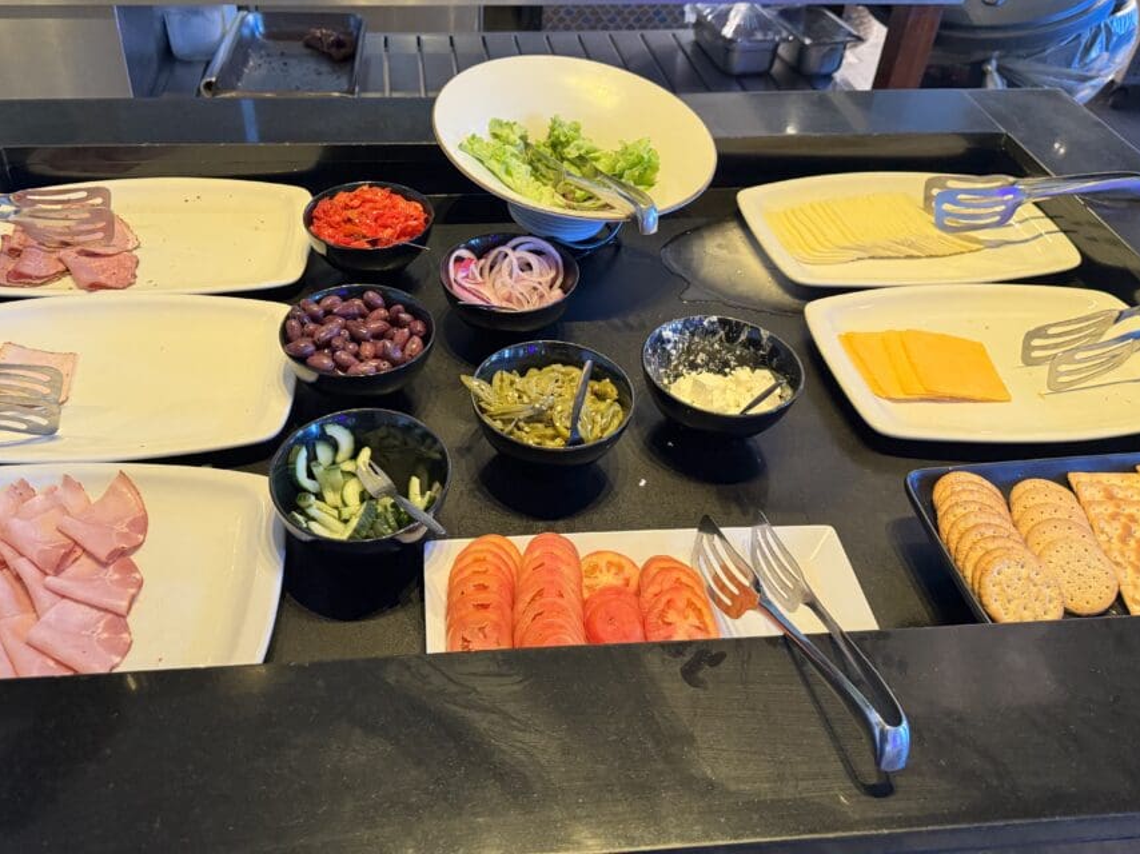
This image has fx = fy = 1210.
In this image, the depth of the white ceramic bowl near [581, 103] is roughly 143 cm.
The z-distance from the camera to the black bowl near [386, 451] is 105 cm.
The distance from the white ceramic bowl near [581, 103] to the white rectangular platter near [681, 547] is 62 cm.
